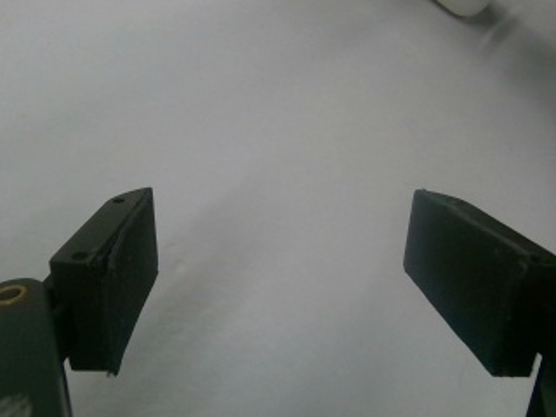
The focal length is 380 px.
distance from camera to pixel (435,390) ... 6.4 inches
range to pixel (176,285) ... 5.6 inches
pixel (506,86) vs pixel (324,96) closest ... Pixel (324,96)
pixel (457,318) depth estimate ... 3.5 inches
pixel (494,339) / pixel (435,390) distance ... 3.9 inches
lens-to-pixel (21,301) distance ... 2.3 inches
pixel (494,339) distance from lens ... 3.1 inches
